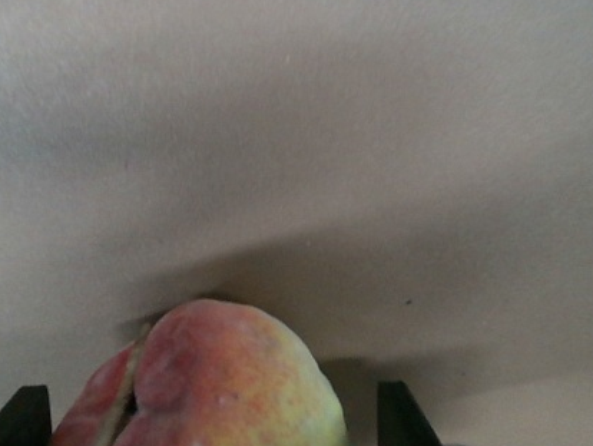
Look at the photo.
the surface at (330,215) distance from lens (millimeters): 143
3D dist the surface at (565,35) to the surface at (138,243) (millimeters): 115
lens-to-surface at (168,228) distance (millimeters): 147
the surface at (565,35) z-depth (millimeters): 125
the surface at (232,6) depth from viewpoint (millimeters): 125
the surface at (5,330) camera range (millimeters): 162
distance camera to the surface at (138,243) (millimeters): 149
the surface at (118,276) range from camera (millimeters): 153
